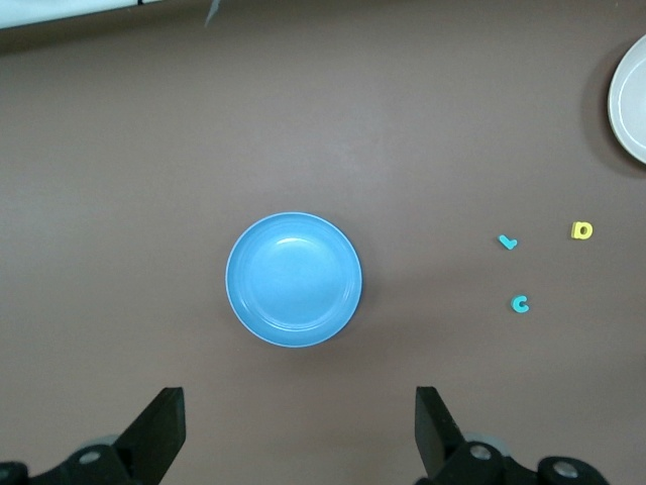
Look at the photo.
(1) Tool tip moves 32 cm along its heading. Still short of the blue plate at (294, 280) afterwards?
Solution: yes
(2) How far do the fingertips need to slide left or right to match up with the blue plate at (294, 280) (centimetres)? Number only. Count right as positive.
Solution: -3.8
